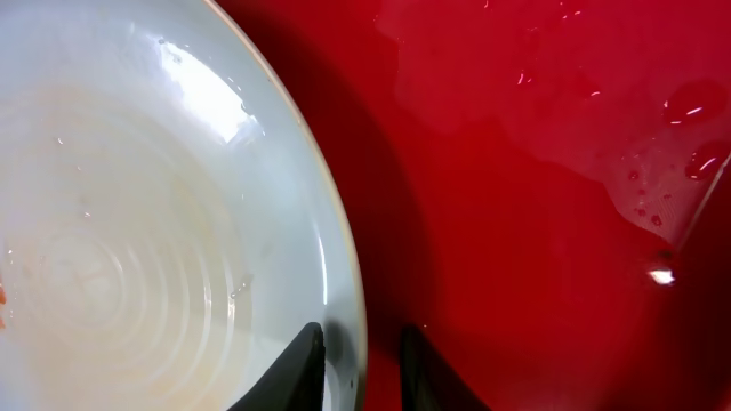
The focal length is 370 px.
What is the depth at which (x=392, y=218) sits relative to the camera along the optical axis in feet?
0.308

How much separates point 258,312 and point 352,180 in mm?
45

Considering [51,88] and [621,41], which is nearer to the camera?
[621,41]

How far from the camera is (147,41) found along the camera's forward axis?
0.093 metres

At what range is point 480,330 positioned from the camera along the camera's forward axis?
0.309 feet

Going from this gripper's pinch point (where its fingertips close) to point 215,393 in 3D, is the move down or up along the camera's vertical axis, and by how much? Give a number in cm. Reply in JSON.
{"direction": "down", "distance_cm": 2.3}

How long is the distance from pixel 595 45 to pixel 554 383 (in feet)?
0.264

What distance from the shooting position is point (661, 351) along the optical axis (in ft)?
0.282

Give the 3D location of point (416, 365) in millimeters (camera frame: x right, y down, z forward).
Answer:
(10, 31, 71)

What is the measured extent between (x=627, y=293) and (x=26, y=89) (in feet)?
0.555

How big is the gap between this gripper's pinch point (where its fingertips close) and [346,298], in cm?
1.3

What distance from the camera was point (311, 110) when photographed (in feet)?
0.305

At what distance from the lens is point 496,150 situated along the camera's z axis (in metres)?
0.086

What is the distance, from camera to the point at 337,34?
0.088 metres

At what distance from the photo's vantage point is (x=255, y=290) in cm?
10.1

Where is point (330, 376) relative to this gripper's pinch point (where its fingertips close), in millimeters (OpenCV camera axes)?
(-8, 10, 2)

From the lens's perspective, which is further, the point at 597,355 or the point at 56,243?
the point at 56,243

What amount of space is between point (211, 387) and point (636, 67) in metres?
0.138

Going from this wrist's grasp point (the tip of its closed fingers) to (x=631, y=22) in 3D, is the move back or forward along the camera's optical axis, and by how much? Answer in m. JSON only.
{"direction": "back", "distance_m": 0.019}

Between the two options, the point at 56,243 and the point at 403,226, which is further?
the point at 56,243

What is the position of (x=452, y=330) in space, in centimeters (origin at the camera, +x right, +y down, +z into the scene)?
(2.3, 3.3, 9.6)

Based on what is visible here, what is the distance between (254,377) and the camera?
0.107 m

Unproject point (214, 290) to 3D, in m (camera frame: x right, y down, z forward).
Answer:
(-0.042, 0.024, 0.104)

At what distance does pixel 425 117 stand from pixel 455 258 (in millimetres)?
35
